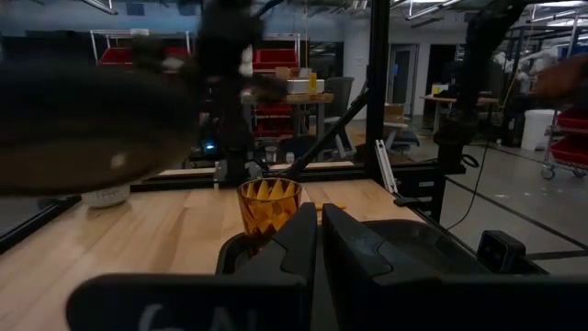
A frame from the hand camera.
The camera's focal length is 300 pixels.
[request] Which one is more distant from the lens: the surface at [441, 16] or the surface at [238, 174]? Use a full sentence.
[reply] Between the surface at [238, 174] and the surface at [441, 16], the one that lies farther from the camera is the surface at [441, 16].
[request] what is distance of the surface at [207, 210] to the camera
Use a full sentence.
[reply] In camera coordinates, the surface at [207, 210] has a depth of 0.655 m.
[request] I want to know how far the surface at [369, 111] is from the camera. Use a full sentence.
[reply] The distance from the camera to the surface at [369, 111] is 0.780 m.
